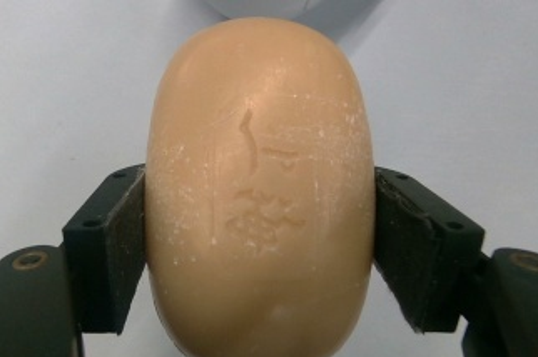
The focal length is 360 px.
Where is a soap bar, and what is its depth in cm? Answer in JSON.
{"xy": [259, 170], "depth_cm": 8.1}
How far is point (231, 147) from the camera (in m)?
0.08
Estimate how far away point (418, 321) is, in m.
0.08
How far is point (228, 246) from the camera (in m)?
0.08
